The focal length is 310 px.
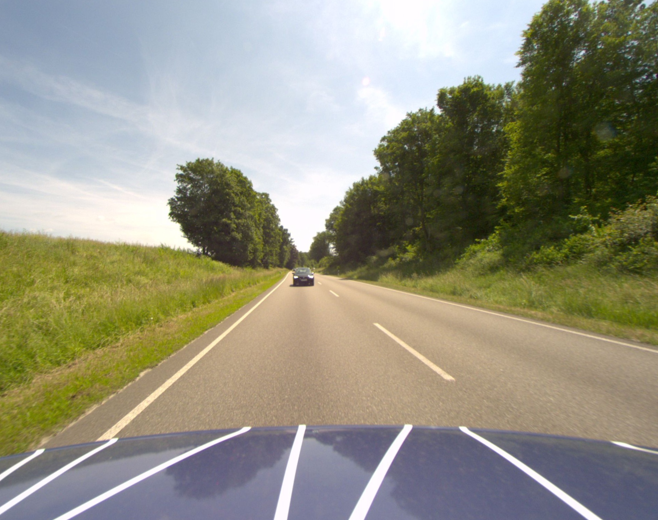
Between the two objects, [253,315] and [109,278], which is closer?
[253,315]

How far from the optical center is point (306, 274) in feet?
91.3

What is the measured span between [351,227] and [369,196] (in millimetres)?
7777

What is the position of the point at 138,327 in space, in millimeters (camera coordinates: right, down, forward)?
(-5094, 1799, 7892)

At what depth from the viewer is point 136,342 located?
7.17 metres

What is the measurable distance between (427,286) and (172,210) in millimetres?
33888

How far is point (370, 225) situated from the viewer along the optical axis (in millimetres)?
74791

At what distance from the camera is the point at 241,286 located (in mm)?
21737

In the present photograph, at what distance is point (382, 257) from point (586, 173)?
30.6 meters

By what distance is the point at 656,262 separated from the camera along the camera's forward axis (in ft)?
37.6

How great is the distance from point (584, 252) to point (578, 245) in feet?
2.17

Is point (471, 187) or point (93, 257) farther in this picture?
point (471, 187)

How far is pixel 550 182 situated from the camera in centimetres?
2932

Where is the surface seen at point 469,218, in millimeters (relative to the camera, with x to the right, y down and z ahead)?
(15064, -4489, 35759)

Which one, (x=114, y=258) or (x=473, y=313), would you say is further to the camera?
(x=114, y=258)

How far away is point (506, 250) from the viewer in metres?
20.9

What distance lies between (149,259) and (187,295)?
30.3 feet

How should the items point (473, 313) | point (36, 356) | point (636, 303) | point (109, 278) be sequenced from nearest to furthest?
1. point (36, 356)
2. point (636, 303)
3. point (473, 313)
4. point (109, 278)

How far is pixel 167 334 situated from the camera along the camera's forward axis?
310 inches

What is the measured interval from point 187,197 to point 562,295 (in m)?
40.0

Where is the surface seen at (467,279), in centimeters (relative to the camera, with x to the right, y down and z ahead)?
(858, 123, 2060)

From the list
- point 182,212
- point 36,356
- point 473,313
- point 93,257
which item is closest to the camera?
point 36,356

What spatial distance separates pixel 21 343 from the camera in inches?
184
